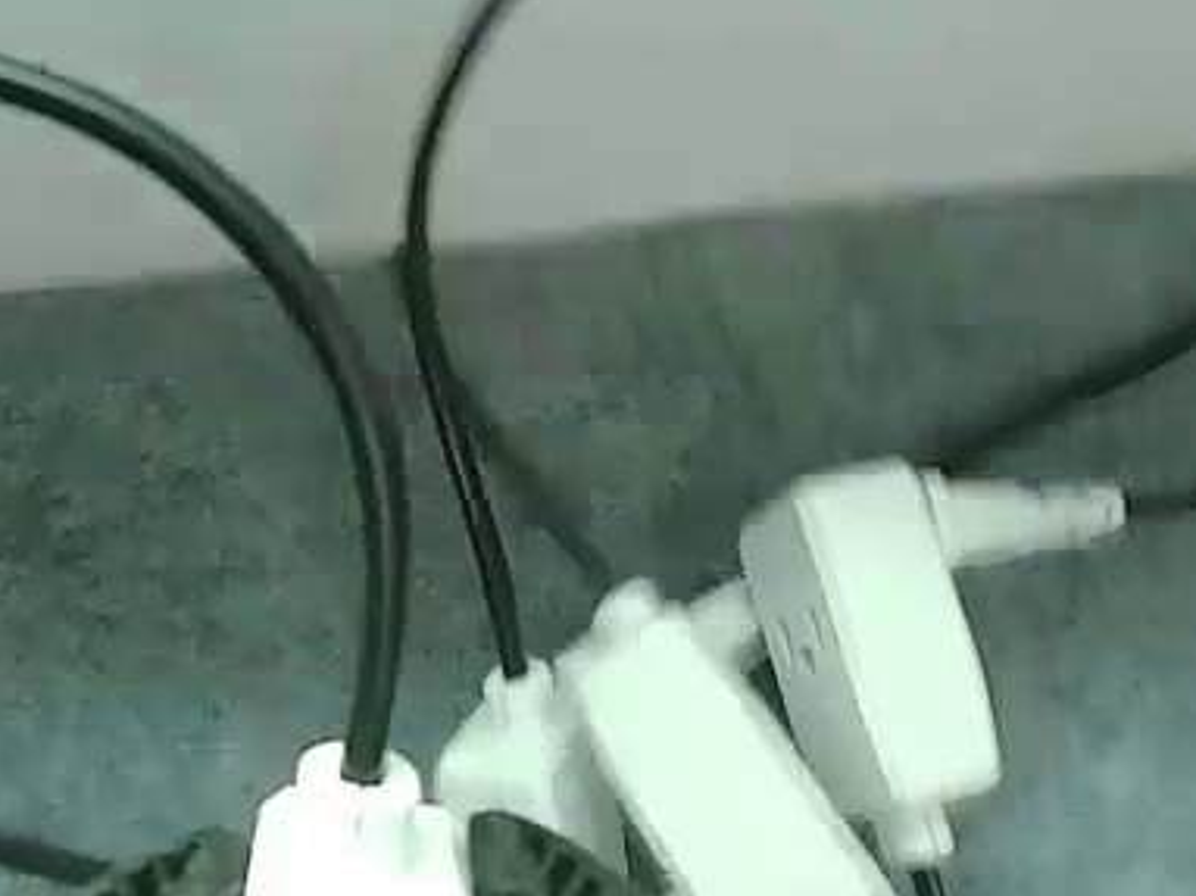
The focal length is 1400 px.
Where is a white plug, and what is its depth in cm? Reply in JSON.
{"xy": [782, 894], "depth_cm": 18.6}
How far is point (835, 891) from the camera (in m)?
0.184
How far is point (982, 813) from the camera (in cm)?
23.6
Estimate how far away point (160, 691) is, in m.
0.281
